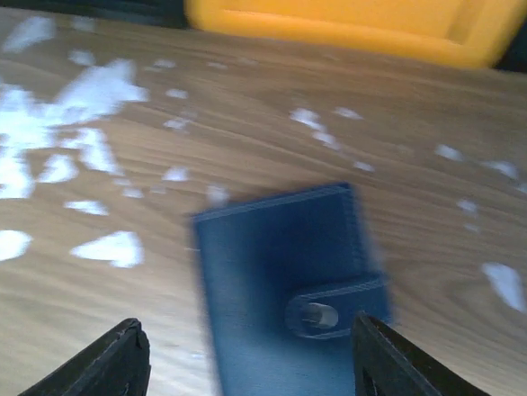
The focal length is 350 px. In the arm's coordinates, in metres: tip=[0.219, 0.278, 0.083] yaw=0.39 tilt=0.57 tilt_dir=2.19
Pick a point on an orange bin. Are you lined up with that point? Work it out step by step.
Orange bin: at (468, 33)
Spot straight below the gripper: (269, 306)
Gap right in the image: about 0.076 m
Gap up in the image: about 0.102 m
Image right, in the arm's axes = (cos(yaw), sin(yaw)) = (cos(0.39), sin(0.39)) = (0.925, 0.380)
Image up, in the arm's axes = (-sin(yaw), cos(yaw)) = (-0.380, 0.925)
Move = gap right * image right + gap up * image up = 0.076 * (0.925, 0.380) + 0.102 * (-0.380, 0.925) = (0.032, 0.123) m
Goal = tip + move = (0.219, 0.278) + (0.032, 0.123) = (0.251, 0.401) m
Distance to move = sqrt(0.032^2 + 0.123^2) = 0.127 m
Lined up (within 0.02 m)? 0.127 >= 0.02, so no
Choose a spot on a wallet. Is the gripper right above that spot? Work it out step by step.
Wallet: at (290, 269)
Spot straight below the gripper: (269, 306)
Gap right in the image: about 0.009 m
Gap up in the image: about 0.016 m
Image right, in the arm's axes = (cos(yaw), sin(yaw)) = (cos(0.39), sin(0.39)) = (0.925, 0.380)
Image up, in the arm's axes = (-sin(yaw), cos(yaw)) = (-0.380, 0.925)
Move = gap right * image right + gap up * image up = 0.009 * (0.925, 0.380) + 0.016 * (-0.380, 0.925) = (0.002, 0.018) m
Goal = tip + move = (0.219, 0.278) + (0.002, 0.018) = (0.221, 0.296) m
Distance to move = sqrt(0.002^2 + 0.018^2) = 0.018 m
Lined up (within 0.02 m)? 0.018 < 0.02, so yes
